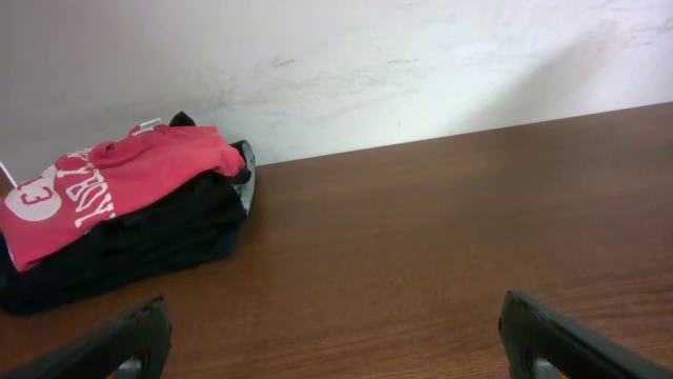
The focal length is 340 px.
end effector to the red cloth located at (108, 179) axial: 0.262 m
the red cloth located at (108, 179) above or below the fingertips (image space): above
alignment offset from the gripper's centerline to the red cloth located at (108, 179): 0.248 m to the left, then 0.078 m down
